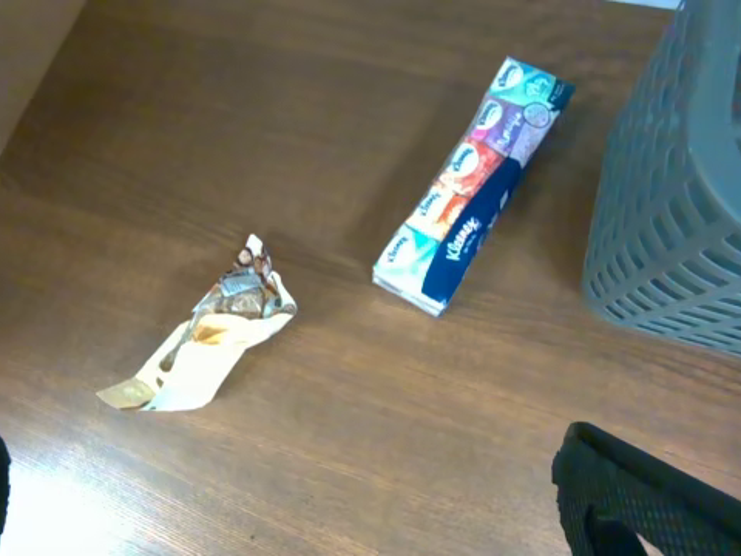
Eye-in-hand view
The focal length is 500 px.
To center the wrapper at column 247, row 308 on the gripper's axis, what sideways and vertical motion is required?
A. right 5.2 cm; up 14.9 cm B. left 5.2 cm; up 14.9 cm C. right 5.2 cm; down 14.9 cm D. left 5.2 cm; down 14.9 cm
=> D
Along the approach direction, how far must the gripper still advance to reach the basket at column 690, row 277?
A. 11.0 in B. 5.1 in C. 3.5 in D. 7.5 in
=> D
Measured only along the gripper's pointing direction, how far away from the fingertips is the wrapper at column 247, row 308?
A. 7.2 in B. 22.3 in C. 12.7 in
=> C
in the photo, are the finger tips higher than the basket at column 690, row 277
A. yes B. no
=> B
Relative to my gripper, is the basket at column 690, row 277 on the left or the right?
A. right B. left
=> A
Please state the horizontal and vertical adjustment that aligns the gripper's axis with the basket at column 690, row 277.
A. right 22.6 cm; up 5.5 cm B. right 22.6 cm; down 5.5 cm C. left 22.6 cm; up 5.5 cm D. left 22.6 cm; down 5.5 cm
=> B
